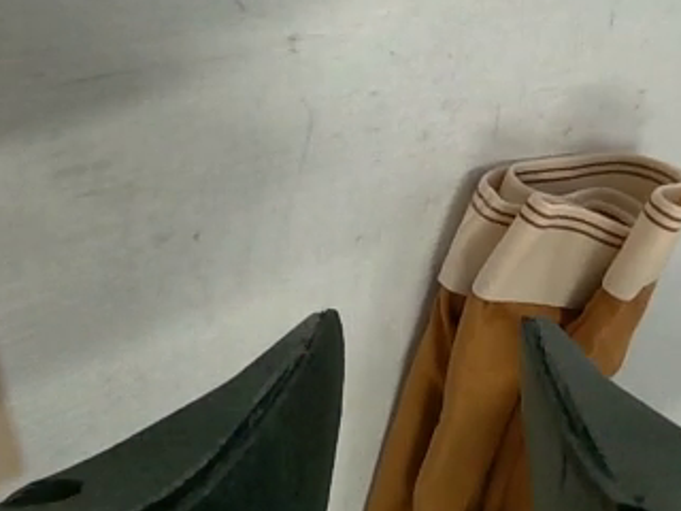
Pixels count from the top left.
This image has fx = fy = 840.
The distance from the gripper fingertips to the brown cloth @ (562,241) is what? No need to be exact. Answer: 5 inches
